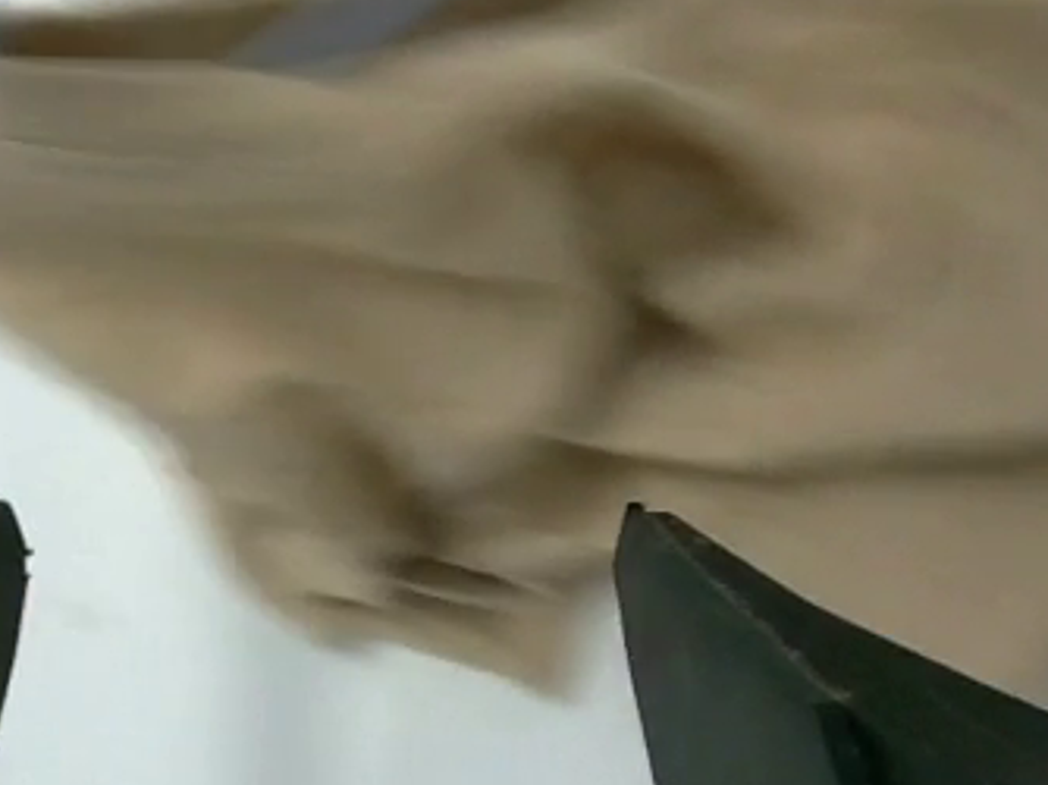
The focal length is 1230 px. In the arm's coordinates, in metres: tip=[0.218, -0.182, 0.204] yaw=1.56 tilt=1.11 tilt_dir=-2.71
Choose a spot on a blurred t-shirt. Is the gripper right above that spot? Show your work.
Blurred t-shirt: at (613, 321)
Spot straight below the gripper: (870, 503)
Error right in the picture ~ -0.046 m
Error up in the picture ~ 0.044 m
Picture right, in the arm's axes = (cos(yaw), sin(yaw)) = (cos(1.56), sin(1.56)) = (0.011, 1.000)
Picture up, in the arm's axes = (-sin(yaw), cos(yaw)) = (-1.000, 0.011)
Move = error right * picture right + error up * picture up = -0.046 * (0.011, 1.000) + 0.044 * (-1.000, 0.011) = (-0.045, -0.046) m
Goal = tip + move = (0.218, -0.182) + (-0.045, -0.046) = (0.173, -0.228) m
Length of the move = sqrt((-0.045)**2 + (-0.046)**2) = 0.064 m
Lined up (within 0.02 m)? 0.064 >= 0.02, so no
